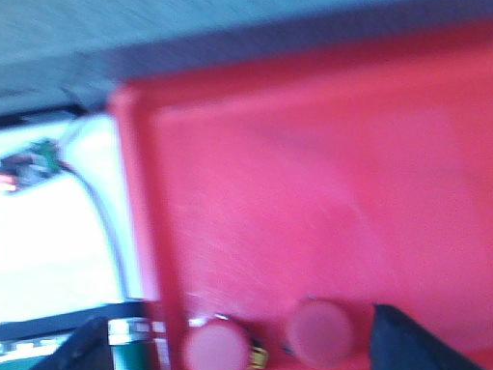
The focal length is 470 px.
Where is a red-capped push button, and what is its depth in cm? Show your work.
Pixel: (319, 327)
Edge pixels: (319, 299), (319, 367)
Apparent size = 367 − 299 = 68 px
Actual size ≈ 3.6 cm
Distance from the camera = focal length × actual size / apparent size = 470 × 3.6 / 68 = 24.9 cm
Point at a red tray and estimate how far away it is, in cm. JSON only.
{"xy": [356, 176], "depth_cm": 35.8}
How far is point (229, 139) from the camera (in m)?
0.37
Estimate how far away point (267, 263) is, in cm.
34.9
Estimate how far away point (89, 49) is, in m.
0.30
